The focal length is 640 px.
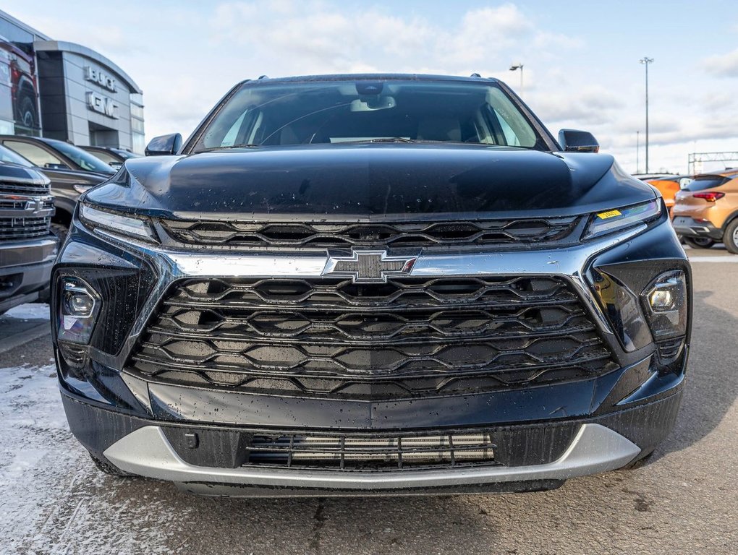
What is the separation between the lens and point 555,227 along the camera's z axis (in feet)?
6.00

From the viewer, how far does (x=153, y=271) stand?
1776 millimetres

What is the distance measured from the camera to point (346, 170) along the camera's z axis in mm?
1956

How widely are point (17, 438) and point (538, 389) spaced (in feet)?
7.24

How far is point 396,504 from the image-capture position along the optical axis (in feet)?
7.04

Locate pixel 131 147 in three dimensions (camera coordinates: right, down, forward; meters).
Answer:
(-18.25, -10.03, 49.16)

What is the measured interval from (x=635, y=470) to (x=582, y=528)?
526 mm

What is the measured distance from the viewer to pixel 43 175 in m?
5.09

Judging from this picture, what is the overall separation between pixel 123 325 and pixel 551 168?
140cm

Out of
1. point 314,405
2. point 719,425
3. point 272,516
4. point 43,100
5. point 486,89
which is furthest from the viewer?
point 43,100

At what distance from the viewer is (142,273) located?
5.87 ft

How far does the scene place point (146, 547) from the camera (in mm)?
1892

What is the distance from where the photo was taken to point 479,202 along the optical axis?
181cm

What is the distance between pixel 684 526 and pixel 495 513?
581 mm

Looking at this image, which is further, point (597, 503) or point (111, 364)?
point (597, 503)

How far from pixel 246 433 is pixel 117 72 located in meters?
48.4

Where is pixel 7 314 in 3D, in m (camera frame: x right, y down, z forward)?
(-3.21, 0.33, 5.69)

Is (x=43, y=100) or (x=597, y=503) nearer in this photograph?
(x=597, y=503)

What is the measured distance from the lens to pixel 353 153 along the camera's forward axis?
2.20m

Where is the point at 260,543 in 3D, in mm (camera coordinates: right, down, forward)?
(-323, 796, 1910)

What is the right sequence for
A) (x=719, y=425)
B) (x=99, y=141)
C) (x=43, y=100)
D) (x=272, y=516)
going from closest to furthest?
1. (x=272, y=516)
2. (x=719, y=425)
3. (x=43, y=100)
4. (x=99, y=141)

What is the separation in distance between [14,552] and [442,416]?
1317 mm

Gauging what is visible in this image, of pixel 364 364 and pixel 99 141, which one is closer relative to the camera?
pixel 364 364
